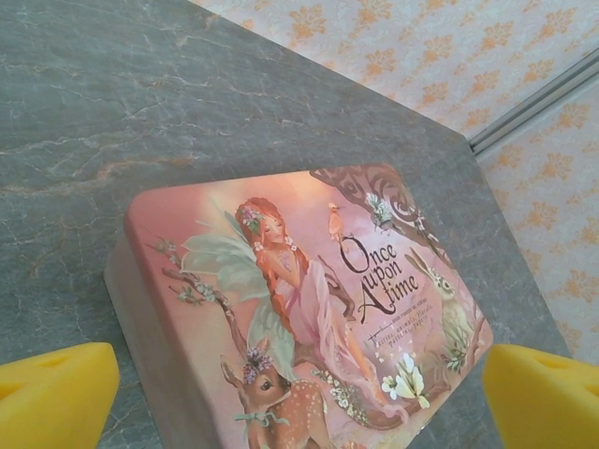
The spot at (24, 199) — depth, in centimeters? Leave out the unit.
23.1

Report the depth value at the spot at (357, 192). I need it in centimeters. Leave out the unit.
28.9

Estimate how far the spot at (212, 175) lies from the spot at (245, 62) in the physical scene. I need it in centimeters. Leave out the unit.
19.0

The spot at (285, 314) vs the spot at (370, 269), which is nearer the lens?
spot at (285, 314)

